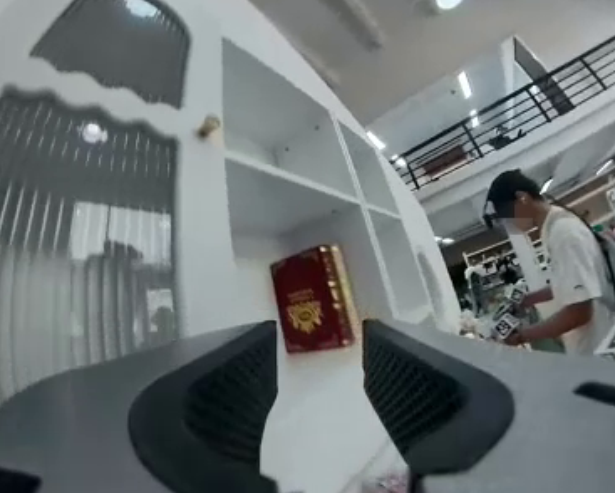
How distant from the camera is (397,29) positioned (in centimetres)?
384.9

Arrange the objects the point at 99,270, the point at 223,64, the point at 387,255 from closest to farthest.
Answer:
the point at 99,270
the point at 223,64
the point at 387,255

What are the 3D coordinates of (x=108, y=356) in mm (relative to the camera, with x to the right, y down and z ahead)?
(-143, 85, 155)

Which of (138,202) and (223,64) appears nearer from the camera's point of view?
(138,202)

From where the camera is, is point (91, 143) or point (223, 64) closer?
point (91, 143)

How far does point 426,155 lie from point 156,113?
199.95 inches

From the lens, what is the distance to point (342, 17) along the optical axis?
140.42 inches

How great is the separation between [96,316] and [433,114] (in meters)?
6.71

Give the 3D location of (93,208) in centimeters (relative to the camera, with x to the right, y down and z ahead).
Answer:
(-17.5, -2.4, 17.0)

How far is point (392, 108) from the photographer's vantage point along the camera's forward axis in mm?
4879

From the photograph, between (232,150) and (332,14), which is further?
(332,14)

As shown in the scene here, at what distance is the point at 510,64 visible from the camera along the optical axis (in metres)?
3.67

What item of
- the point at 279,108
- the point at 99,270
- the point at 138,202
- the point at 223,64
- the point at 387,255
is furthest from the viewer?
the point at 387,255

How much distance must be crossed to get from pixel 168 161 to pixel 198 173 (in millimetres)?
34

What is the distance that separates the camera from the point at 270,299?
23.72 inches

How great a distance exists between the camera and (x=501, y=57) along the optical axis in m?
3.57

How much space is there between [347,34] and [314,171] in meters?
5.22

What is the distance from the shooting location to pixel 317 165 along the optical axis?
67.9 centimetres

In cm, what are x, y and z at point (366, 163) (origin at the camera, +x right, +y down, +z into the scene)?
(22.1, -30.8, 89.4)

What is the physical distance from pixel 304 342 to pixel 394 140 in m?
6.46

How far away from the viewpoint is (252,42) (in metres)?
1.02

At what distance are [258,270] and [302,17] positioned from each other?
201.74 inches

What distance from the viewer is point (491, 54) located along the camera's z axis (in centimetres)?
341.3
